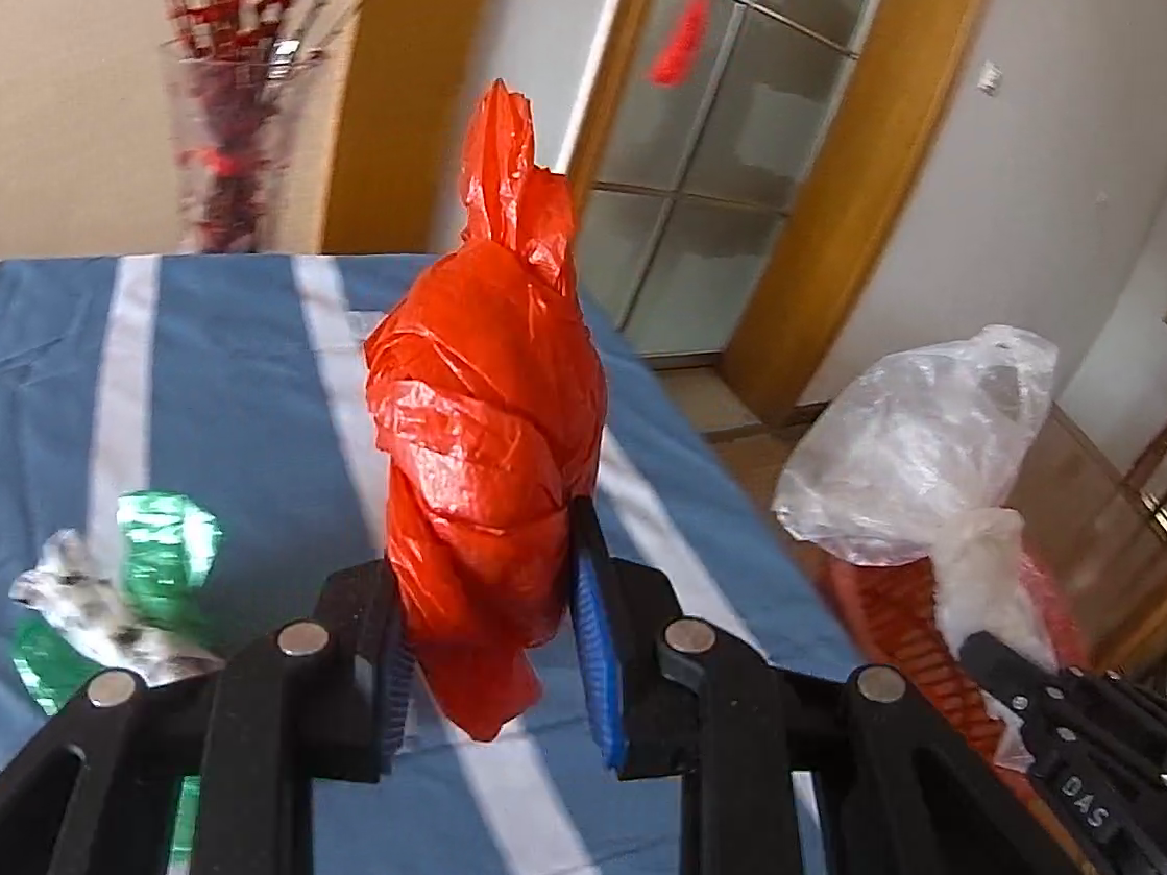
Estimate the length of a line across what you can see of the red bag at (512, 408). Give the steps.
True span ≈ 4.1 cm
Opposite edges: (376, 426), (605, 396)
Apparent span = √((605 - 376)² + (426 - 396)²) = 231 px
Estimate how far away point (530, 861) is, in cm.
17.8
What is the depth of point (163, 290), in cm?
38.8
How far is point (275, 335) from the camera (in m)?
0.381
